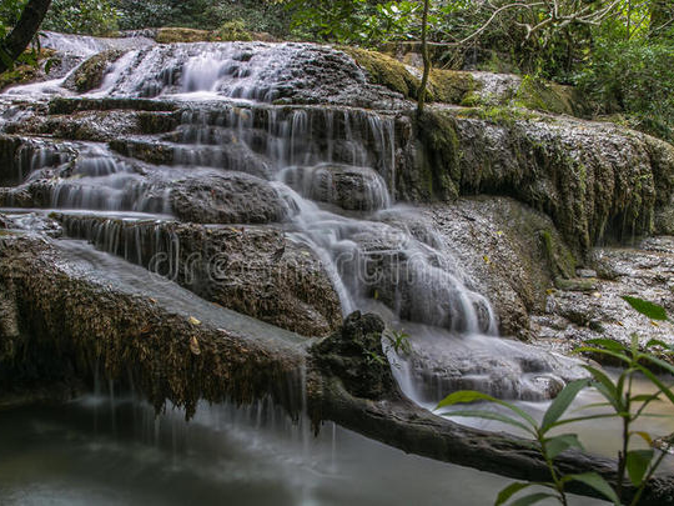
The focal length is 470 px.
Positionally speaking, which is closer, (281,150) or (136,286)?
(136,286)

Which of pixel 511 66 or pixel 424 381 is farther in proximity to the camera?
pixel 511 66

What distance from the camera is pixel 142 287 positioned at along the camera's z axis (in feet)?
9.87

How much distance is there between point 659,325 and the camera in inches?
212

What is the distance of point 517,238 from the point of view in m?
6.32

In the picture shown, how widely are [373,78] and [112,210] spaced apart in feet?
17.3

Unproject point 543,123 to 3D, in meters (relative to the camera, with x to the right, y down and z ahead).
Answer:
(3.19, -2.00, 7.42)

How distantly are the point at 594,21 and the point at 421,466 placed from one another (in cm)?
944

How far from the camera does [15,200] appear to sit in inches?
171

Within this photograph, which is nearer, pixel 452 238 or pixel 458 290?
pixel 458 290

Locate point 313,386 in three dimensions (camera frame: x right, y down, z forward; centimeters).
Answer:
(-13, 75, 266)

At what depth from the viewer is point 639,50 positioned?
909cm

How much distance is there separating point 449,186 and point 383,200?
3.72 feet

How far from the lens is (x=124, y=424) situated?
3.29 m

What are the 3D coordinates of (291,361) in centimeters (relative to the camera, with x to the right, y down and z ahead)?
(-26, 62, 269)

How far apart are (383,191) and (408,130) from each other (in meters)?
1.02

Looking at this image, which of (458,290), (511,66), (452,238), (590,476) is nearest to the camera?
(590,476)

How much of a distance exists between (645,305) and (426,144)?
5.56 metres

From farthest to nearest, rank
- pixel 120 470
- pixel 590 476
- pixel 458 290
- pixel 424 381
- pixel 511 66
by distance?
pixel 511 66
pixel 458 290
pixel 424 381
pixel 120 470
pixel 590 476

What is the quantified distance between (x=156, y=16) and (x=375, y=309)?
49.9 ft

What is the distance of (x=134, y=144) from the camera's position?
530cm

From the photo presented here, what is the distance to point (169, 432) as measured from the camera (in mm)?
3166

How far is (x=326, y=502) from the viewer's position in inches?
103
